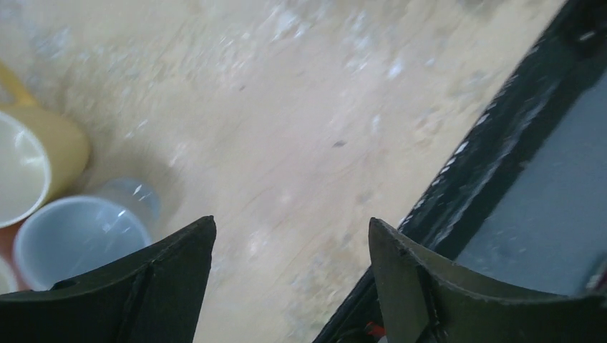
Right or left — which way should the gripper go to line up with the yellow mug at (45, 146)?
left
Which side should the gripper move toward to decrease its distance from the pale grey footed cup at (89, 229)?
left
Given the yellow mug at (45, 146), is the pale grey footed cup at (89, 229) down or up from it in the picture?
down
